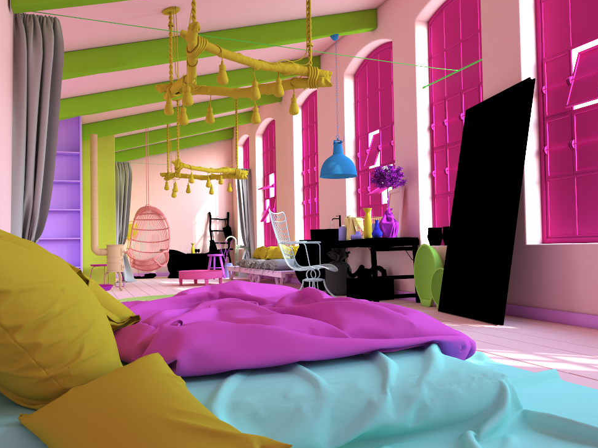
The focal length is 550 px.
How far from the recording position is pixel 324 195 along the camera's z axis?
963 cm

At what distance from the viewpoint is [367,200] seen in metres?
8.60

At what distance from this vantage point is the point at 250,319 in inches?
96.4

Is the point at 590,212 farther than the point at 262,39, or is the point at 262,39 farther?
the point at 262,39

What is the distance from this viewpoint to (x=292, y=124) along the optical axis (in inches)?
436

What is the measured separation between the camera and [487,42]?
576 cm

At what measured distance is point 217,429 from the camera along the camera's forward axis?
1.40 m

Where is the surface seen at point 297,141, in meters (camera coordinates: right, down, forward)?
(-0.03, -1.68, 11.08)

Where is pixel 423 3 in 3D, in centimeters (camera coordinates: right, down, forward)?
(154, -273, 683)

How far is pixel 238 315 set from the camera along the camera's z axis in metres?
2.63

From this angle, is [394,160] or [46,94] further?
[394,160]

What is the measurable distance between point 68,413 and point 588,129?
4826mm

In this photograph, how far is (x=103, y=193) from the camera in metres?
11.2

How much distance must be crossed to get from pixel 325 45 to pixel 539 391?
301 inches

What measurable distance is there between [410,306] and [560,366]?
3285mm

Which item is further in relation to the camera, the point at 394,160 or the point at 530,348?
the point at 394,160

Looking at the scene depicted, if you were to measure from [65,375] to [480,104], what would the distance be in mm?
5125

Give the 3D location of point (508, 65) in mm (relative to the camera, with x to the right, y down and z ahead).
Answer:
(2075, -1578, 5473)

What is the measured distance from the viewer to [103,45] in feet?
21.2

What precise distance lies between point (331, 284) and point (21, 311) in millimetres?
6547

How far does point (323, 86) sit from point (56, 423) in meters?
4.39

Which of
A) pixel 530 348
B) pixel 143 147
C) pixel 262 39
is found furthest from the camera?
pixel 143 147

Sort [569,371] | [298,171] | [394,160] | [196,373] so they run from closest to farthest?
[196,373] → [569,371] → [394,160] → [298,171]
